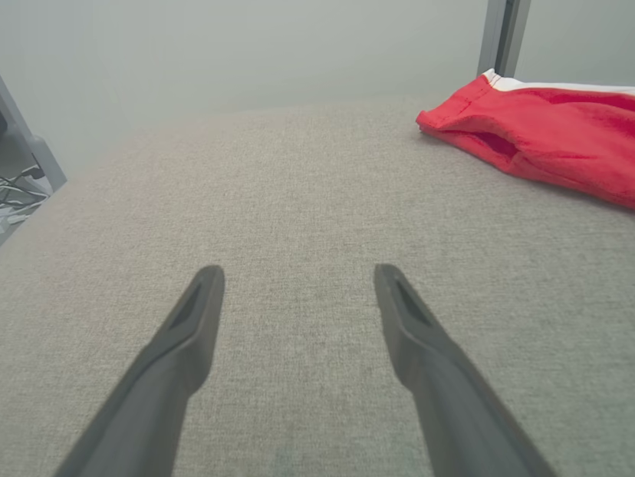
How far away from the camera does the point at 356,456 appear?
0.15 m

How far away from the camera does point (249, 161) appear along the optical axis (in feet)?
1.07

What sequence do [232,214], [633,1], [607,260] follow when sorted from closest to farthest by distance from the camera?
[607,260], [232,214], [633,1]

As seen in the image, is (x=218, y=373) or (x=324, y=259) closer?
(x=218, y=373)

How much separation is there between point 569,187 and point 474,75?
0.55 m

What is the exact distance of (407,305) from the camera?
0.09 meters

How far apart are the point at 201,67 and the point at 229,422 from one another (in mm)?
701

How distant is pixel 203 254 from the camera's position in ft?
0.78

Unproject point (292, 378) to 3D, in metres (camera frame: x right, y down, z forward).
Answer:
(-0.011, 0.063, 0.173)

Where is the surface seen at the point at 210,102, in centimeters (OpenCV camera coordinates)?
(-21.8, -27.5, 75.1)

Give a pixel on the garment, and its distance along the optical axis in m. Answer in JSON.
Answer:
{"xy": [620, 140], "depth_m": 0.255}

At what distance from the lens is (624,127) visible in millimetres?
263

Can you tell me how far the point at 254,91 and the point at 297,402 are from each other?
26.91 inches

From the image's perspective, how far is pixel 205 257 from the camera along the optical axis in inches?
9.26

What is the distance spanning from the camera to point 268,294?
20.7 centimetres

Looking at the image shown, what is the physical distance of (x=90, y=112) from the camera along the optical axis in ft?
2.53

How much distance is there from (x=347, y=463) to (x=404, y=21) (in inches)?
27.18

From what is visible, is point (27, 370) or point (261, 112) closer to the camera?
point (27, 370)
